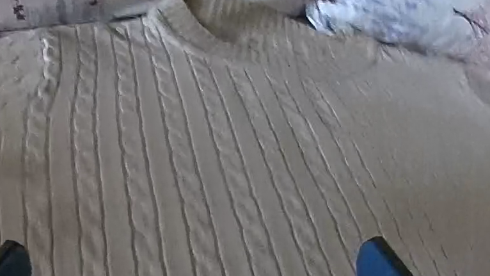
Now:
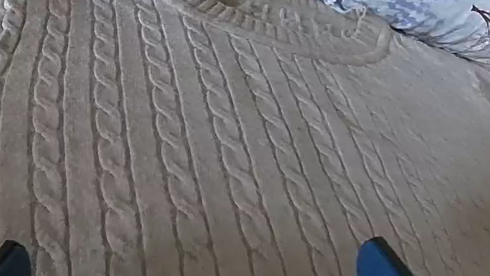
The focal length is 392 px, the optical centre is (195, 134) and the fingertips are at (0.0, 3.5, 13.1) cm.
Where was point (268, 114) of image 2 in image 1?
[260, 126]
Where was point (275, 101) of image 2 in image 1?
[265, 115]
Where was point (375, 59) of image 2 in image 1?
[361, 72]
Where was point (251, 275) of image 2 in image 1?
[251, 271]
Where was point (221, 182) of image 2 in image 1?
[221, 180]
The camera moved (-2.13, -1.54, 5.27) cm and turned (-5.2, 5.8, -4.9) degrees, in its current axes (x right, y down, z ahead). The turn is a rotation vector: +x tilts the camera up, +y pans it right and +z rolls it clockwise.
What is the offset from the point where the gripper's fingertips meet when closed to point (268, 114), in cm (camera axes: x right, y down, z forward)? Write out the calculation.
Match in image 1: (260, 126)
Lens distortion: small
Corrected for the turn = (260, 126) rotated by (5.2, -5.8, 4.9) degrees = (222, 94)
Shift in x = 222 - 268 = -46 px
Pixels from centre = 222 - 195 = 27 px
Depth = (focal length * move right - pixels from centre * move ahead) / shift = (392 * (-2.13) - 27 * 5.27) / (-46) = (-834.96 - 142.29) / (-46) = -977.25 / (-46) = 21.2 cm
Right of the camera = (x - centre x) * depth / focal length = (268 - 195) * 21.2 / 392 = 3.9 cm
Down from the camera = (y - centre y) * depth / focal length = (114 - 134) * 21.2 / 392 = -1.1 cm
Offset = (right, down, depth) - fingertips = (3.9, -1.1, 21.2) - (0.0, 3.5, 13.1) = (3.9, -4.6, 8.1) cm
Between the fingers? no
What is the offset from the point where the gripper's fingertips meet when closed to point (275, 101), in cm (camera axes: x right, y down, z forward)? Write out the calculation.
Match in image 1: (265, 115)
Lens distortion: small
Corrected for the turn = (265, 115) rotated by (5.2, -5.8, 4.9) degrees = (228, 84)
Shift in x = 228 - 275 = -47 px
Pixels from centre = 228 - 195 = 33 px
Depth = (focal length * move right - pixels from centre * move ahead) / shift = (392 * (-2.13) - 33 * 5.27) / (-47) = (-834.96 - 173.91) / (-47) = -1008.87 / (-47) = 21.5 cm
Right of the camera = (x - centre x) * depth / focal length = (275 - 195) * 21.5 / 392 = 4.4 cm
Down from the camera = (y - centre y) * depth / focal length = (101 - 134) * 21.5 / 392 = -1.8 cm
Offset = (right, down, depth) - fingertips = (4.4, -1.8, 21.5) - (0.0, 3.5, 13.1) = (4.4, -5.3, 8.4) cm
Between the fingers? no
